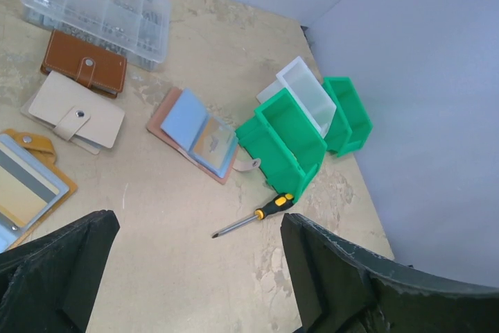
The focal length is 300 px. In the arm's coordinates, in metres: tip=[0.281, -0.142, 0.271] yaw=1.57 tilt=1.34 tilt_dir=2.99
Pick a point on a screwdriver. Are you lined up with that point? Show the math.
Screwdriver: at (282, 202)
Spot straight below the gripper: (85, 272)
Offset right in the picture ≈ 0.307 m
Offset up in the picture ≈ 0.136 m
Picture right, in the arm's axes = (cos(yaw), sin(yaw)) = (cos(1.57), sin(1.57)) = (0.001, 1.000)
Picture up, in the arm's axes = (-sin(yaw), cos(yaw)) = (-1.000, 0.001)
Move = offset right × picture right + offset up × picture up = 0.307 × (0.001, 1.000) + 0.136 × (-1.000, 0.001) = (-0.136, 0.307) m
Goal = tip + move = (0.281, -0.142) + (-0.136, 0.307) = (0.145, 0.165) m
Distance to move = √((-0.136)² + 0.307²) = 0.336 m
Lined up (within 0.02 m)? 0.336 ≥ 0.02, so no
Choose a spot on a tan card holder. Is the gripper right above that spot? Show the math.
Tan card holder: at (94, 66)
Spot straight below the gripper: (85, 272)
Offset right in the picture ≈ -0.043 m (measured in the arm's xy plane; from this camera angle, the point appears right of the landing spot)
Offset up in the picture ≈ 0.265 m
Picture right, in the arm's axes = (cos(yaw), sin(yaw)) = (cos(1.57), sin(1.57)) = (0.001, 1.000)
Picture up, in the arm's axes = (-sin(yaw), cos(yaw)) = (-1.000, 0.001)
Move = offset right × picture right + offset up × picture up = -0.043 × (0.001, 1.000) + 0.265 × (-1.000, 0.001) = (-0.265, -0.043) m
Goal = tip + move = (0.281, -0.142) + (-0.265, -0.043) = (0.016, -0.185) m
Distance to move = √((-0.265)² + (-0.043)²) = 0.268 m
Lined up (within 0.02 m)? 0.268 ≥ 0.02, so no
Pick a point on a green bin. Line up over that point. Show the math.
Green bin: at (263, 135)
Spot straight below the gripper: (85, 272)
Offset right in the picture ≈ 0.238 m
Offset up in the picture ≈ 0.234 m
Picture right, in the arm's axes = (cos(yaw), sin(yaw)) = (cos(1.57), sin(1.57)) = (0.001, 1.000)
Picture up, in the arm's axes = (-sin(yaw), cos(yaw)) = (-1.000, 0.001)
Move = offset right × picture right + offset up × picture up = 0.238 × (0.001, 1.000) + 0.234 × (-1.000, 0.001) = (-0.234, 0.238) m
Goal = tip + move = (0.281, -0.142) + (-0.234, 0.238) = (0.047, 0.096) m
Distance to move = √((-0.234)² + 0.238²) = 0.334 m
Lined up before moving (within 0.02 m)? 0.334 ≥ 0.02, so no
